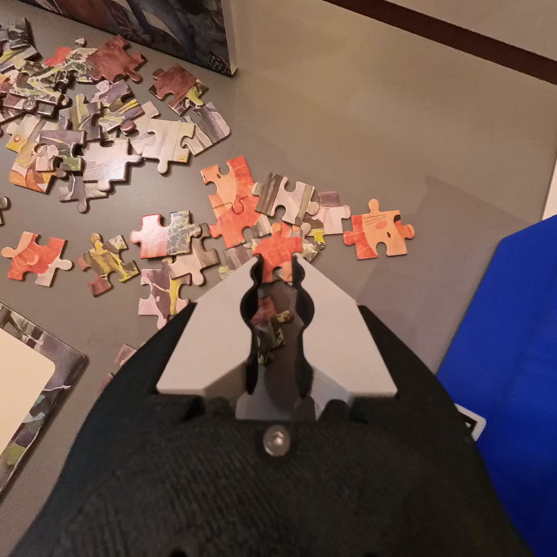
Q1. Give me the depth of the blue bin at pixel column 497, row 361.
A. 0.05 m
B. 0.11 m
A1. B

Q2. Kindly provide the distance between the blue bin at pixel column 497, row 361 and point column 380, row 280.
A. 0.04 m
B. 0.12 m
C. 0.02 m
D. 0.07 m
A2. D

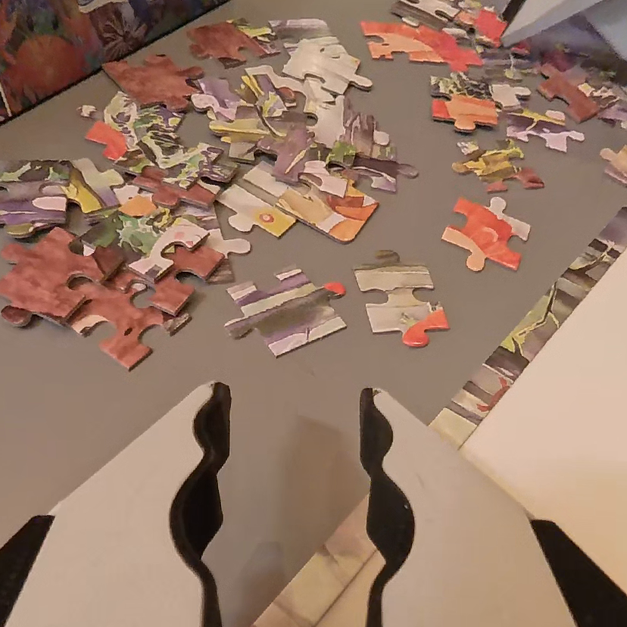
Q3. Give me the depth of point column 603, row 129.
A. 0.25 m
B. 0.35 m
A3. B

Q4. Kindly provide the distance between point column 21, row 599 and point column 301, row 437.
A. 0.13 m
B. 0.08 m
A4. A

